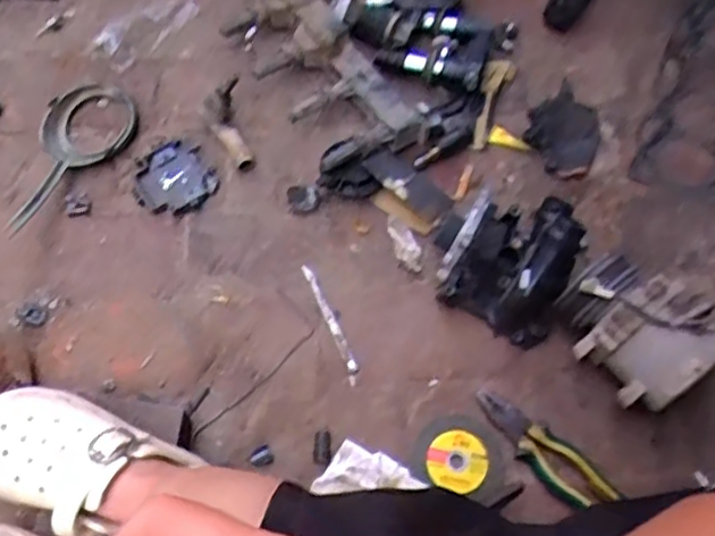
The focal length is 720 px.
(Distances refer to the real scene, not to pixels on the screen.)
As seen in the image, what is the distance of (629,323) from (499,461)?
0.672 ft

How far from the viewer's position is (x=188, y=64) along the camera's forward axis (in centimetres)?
92.1

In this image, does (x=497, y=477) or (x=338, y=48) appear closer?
(x=497, y=477)

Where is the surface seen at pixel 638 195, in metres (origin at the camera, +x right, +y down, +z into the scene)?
(0.375, -0.096, 0.965)

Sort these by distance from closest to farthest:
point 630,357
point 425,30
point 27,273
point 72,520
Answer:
1. point 72,520
2. point 630,357
3. point 27,273
4. point 425,30

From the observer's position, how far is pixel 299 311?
85.0 cm

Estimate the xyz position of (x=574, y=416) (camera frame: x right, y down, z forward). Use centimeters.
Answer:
(24.9, 17.0, 82.8)

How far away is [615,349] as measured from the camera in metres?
0.774

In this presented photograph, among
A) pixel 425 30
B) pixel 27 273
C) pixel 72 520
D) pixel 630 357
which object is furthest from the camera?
pixel 425 30

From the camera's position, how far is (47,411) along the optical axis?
0.662 metres

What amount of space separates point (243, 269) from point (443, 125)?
0.319 meters

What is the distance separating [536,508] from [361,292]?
30.9 centimetres

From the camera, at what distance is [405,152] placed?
88.2 centimetres

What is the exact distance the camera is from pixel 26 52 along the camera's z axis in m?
0.915

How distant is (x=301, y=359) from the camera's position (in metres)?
0.838

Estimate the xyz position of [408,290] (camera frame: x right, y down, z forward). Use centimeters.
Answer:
(6.0, 2.6, 85.6)

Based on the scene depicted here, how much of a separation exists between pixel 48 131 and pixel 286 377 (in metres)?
0.422

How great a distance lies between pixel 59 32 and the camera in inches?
36.83

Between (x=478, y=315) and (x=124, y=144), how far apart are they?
48.3 centimetres

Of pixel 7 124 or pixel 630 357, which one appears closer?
pixel 630 357

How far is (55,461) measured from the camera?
63.8 centimetres

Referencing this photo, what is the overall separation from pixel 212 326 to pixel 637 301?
1.542 feet

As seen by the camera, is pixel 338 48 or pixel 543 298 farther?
pixel 338 48
